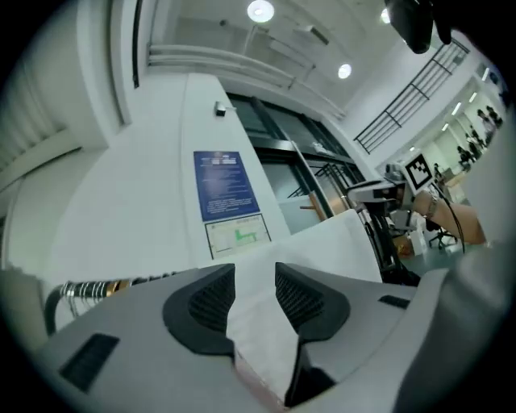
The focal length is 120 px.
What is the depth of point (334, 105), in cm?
328.7
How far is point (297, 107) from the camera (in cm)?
291.7
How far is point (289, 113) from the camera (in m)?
2.984
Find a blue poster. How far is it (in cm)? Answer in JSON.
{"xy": [224, 189], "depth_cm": 62.9}
